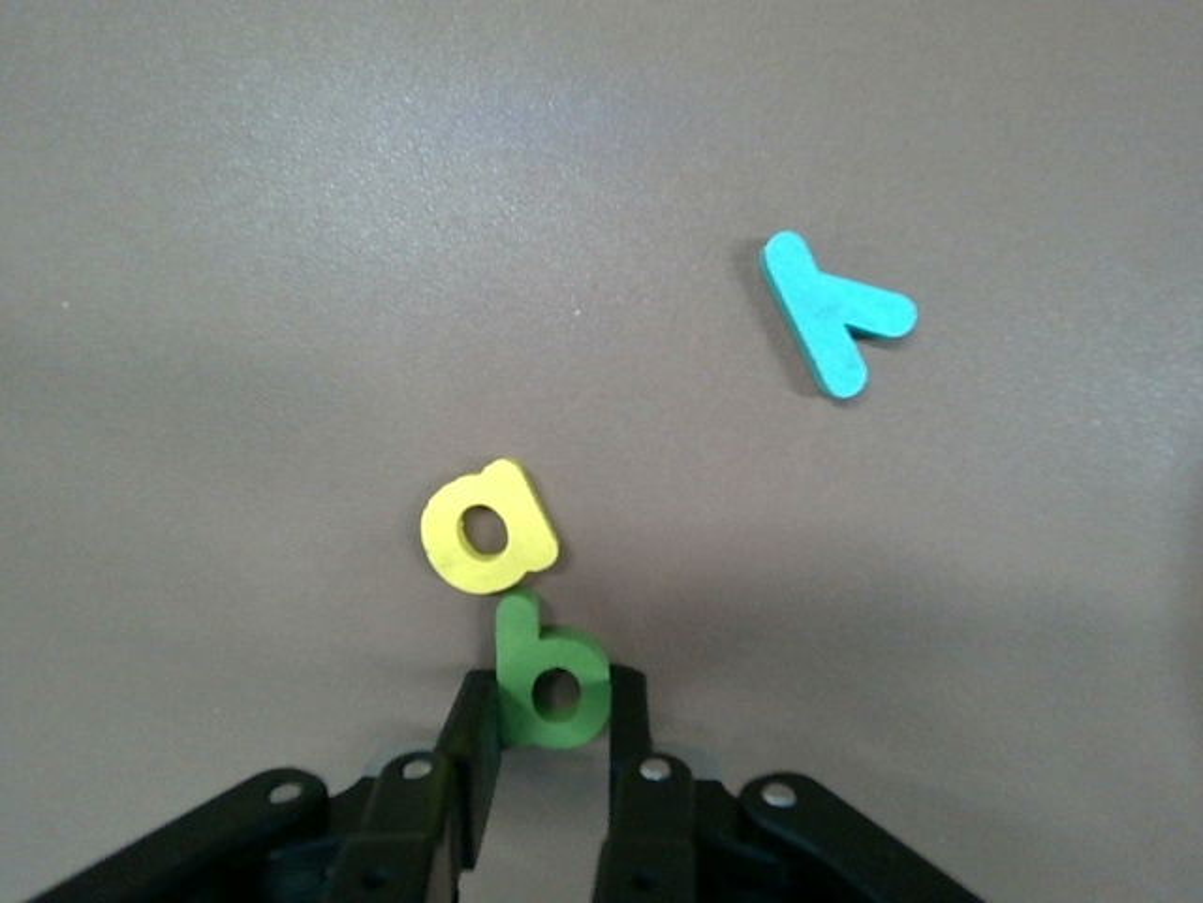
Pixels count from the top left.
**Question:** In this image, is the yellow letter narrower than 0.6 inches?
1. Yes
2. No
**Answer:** 2. No

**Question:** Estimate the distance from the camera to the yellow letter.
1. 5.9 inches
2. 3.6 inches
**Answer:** 1. 5.9 inches

